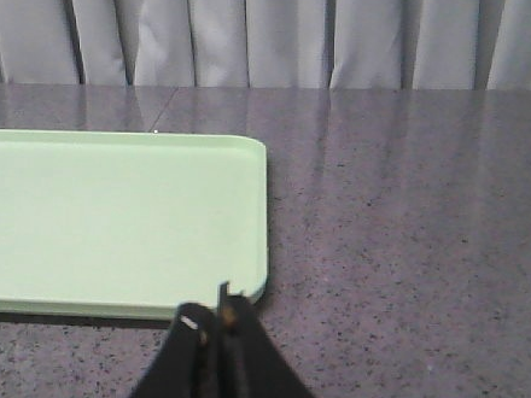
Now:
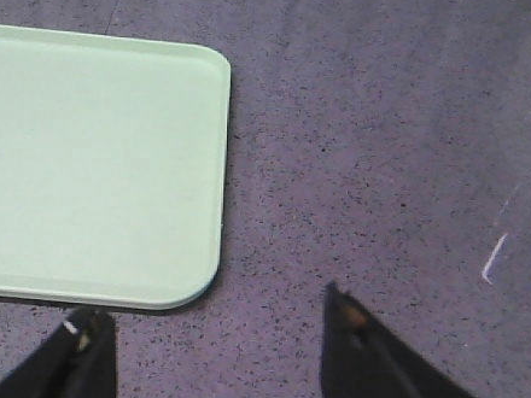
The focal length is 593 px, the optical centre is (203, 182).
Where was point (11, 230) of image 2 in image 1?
[45, 268]
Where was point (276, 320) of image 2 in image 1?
[339, 333]
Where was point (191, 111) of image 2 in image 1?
[229, 182]
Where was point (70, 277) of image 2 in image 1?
[106, 301]
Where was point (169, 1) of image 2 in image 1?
[204, 119]
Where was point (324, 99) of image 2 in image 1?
[363, 172]
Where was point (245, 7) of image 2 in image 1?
[276, 120]
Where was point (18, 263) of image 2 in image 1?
[51, 292]
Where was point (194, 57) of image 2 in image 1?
[230, 147]
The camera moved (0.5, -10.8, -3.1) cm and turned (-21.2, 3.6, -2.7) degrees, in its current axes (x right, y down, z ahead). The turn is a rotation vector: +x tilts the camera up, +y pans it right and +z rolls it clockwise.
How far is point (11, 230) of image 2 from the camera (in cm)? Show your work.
In image 1: (45, 268)
Lens distortion: small
Corrected for the turn = (45, 268) rotated by (21.2, -3.6, 2.7) degrees = (2, 36)
Parallax in y = 36 − 230 = -194 px
Pixels from centre = 36 − 182 = -146 px
Depth = (focal length × move down − pixels from centre × move ahead) ÷ parallax = (593 × (-10.8) − (-146) × (-3.1)) ÷ (-194) = (-6404.4 − 452.6) ÷ (-194) = -6857 ÷ (-194) = 35.3 cm
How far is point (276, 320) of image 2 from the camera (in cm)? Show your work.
In image 1: (339, 333)
Lens distortion: small
Corrected for the turn = (339, 333) rotated by (21.2, -3.6, 2.7) degrees = (295, 115)
Parallax in y = 115 − 320 = -205 px
Pixels from centre = 115 − 182 = -67 px
Depth = (focal length × move down − pixels from centre × move ahead) ÷ parallax = (593 × (-10.8) − (-67) × (-3.1)) ÷ (-205) = (-6404.4 − 207.7) ÷ (-205) = -6612.1 ÷ (-205) = 32.3 cm
